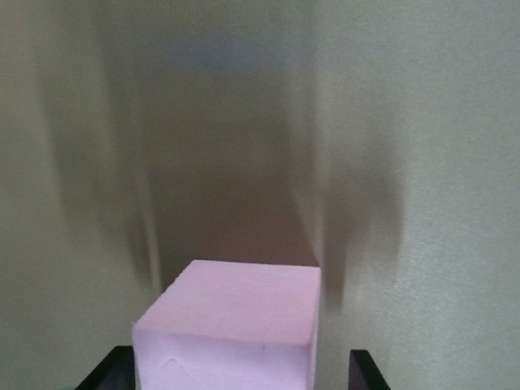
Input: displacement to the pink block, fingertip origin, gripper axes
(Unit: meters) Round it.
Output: 0.00 to the left, 0.03 up, 0.05 back
